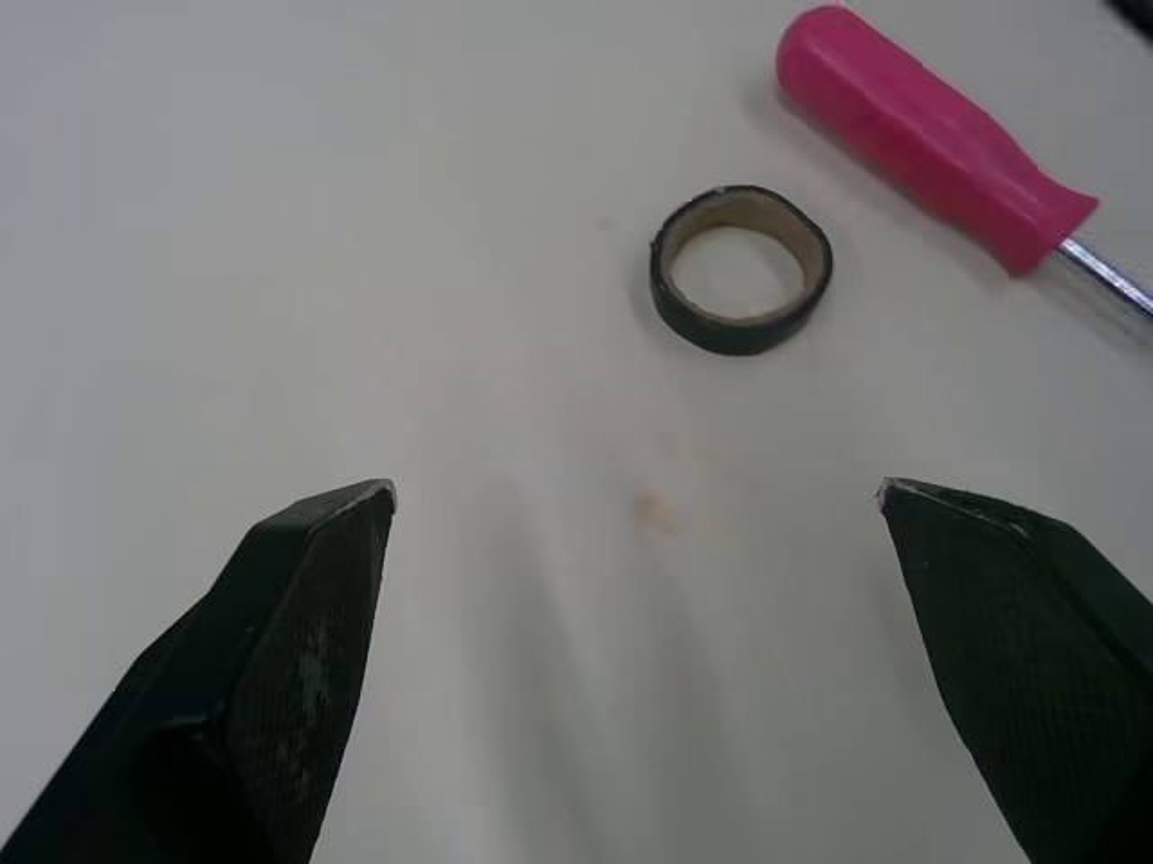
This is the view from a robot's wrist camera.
Where would you grab the black tape roll, its left or right side, to pull it in toward the middle of the image?
left
If the black tape roll were shoved to the left across the picture, would it head toward the edge or the middle?
the middle
